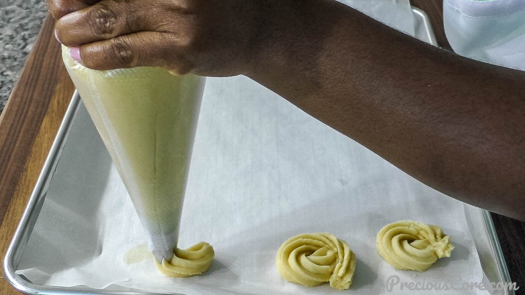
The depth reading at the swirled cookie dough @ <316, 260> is 616 mm.
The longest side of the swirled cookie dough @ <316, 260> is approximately 66 mm.
